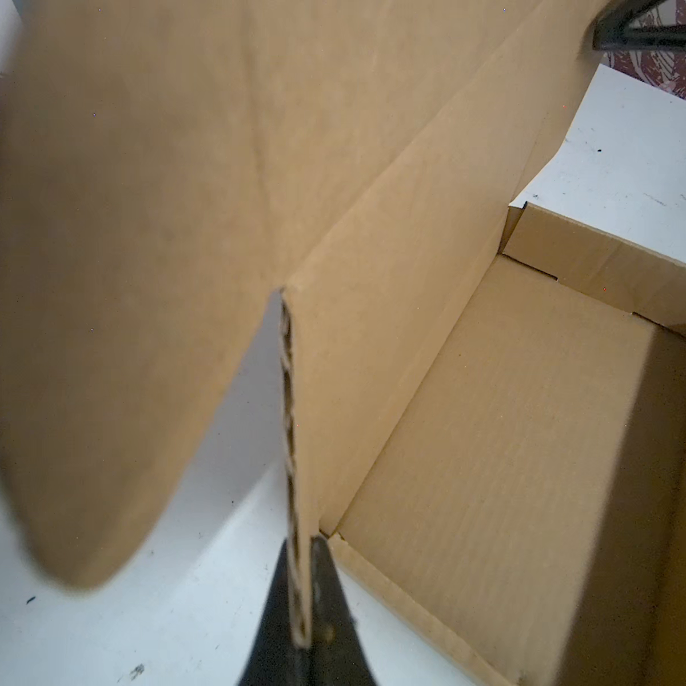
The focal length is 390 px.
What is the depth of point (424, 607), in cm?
21.5
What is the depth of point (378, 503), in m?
0.24
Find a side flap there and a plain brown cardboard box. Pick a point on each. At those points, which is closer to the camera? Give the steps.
Side flap there: at (641, 282), depth ≈ 28.3 cm
Plain brown cardboard box: at (599, 558), depth ≈ 22.5 cm
Comparison: 22.5 < 28.3
Closer: plain brown cardboard box
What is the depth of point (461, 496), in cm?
24.2
